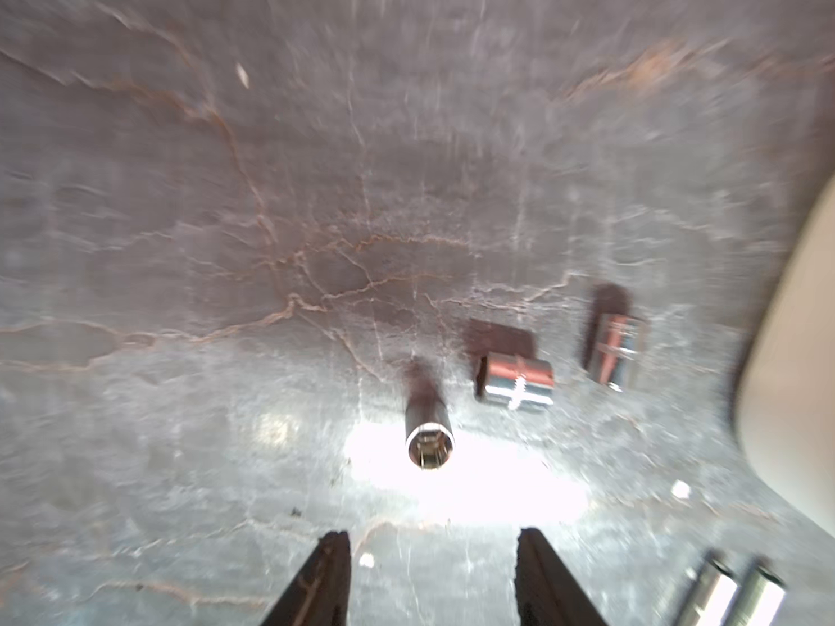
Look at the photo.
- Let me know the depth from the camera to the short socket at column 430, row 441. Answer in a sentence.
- That's 13.7cm.
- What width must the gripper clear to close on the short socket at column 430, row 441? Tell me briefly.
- Somewhere near 1.6cm.
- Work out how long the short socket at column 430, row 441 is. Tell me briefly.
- Around 2.7cm, longest side.
